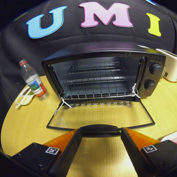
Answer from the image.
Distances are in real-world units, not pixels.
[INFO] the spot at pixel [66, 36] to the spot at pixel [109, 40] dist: 29.8 cm
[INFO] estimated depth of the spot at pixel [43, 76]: 64.8 cm
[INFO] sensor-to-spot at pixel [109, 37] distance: 46.0 cm
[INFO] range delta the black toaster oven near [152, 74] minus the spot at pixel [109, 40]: -29.7 cm
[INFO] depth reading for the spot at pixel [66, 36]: 45.0 cm
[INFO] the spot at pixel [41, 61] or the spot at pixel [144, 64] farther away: the spot at pixel [41, 61]
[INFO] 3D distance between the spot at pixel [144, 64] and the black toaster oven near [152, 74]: 4.4 cm
